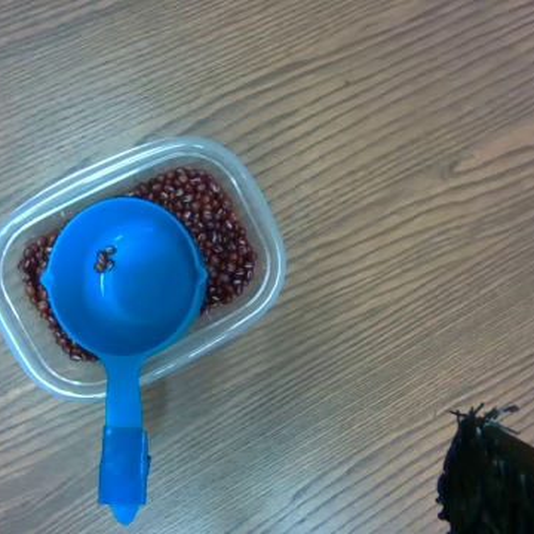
- lateral move to align with the blue scoop: 6 cm left
- the blue scoop approach depth from the jaw tips: 17 cm
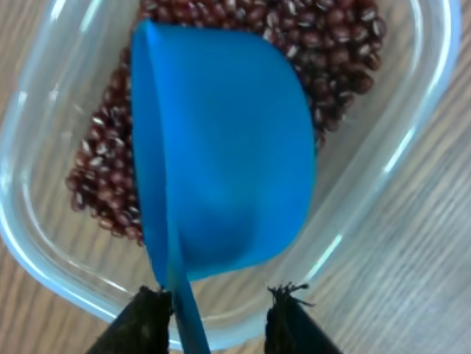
- lateral move to align with the bowl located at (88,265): 8 cm left
- the bowl approach depth from the jaw tips: 10 cm
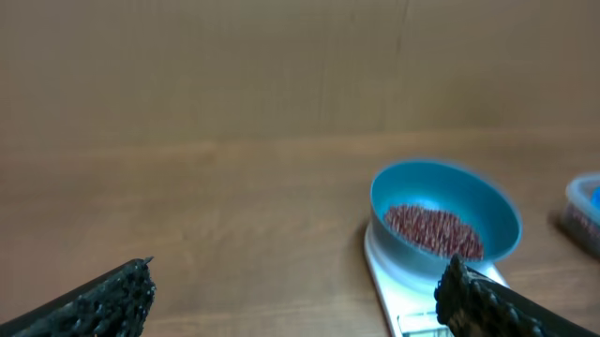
- lateral move to align with the scale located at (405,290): 12 cm right
- the scale approach depth from the jaw tips: 19 cm
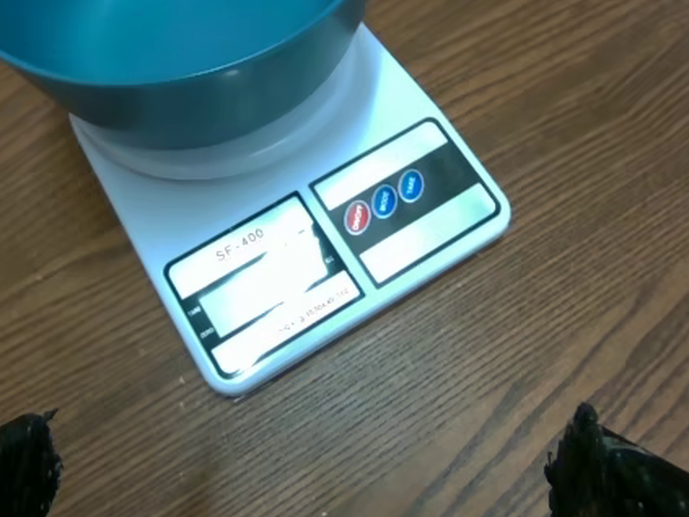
- lateral move to align with the blue bowl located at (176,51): 6 cm left
- the blue bowl approach depth from the jaw tips: 19 cm
